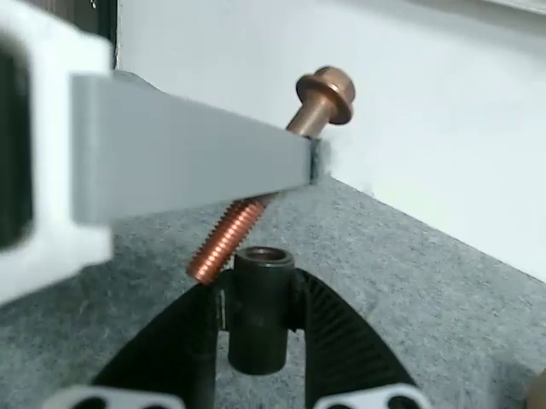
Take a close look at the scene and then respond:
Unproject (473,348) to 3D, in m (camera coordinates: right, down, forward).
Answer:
(0.150, 0.113, 0.302)

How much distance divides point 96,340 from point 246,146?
206mm

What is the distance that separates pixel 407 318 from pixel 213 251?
0.250m

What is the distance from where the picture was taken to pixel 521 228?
41.5 cm

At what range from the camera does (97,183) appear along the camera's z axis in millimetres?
57

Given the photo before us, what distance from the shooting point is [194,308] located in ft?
0.337

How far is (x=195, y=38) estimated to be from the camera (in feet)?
1.942

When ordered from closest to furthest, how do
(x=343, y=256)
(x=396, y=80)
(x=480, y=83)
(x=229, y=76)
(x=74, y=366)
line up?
(x=74, y=366) → (x=343, y=256) → (x=480, y=83) → (x=396, y=80) → (x=229, y=76)

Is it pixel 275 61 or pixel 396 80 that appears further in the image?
pixel 275 61

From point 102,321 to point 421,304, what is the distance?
0.249 meters

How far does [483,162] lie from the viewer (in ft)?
1.366

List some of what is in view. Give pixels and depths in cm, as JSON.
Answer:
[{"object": "dark sleeve", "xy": [258, 324], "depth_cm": 11.7}]

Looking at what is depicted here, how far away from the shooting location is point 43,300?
0.251m

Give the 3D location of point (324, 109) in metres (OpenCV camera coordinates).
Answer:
(0.013, -0.030, 0.120)

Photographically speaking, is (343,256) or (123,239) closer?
(123,239)

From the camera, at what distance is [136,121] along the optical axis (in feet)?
0.199

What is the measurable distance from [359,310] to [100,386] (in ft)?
0.853

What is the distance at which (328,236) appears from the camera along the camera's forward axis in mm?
393
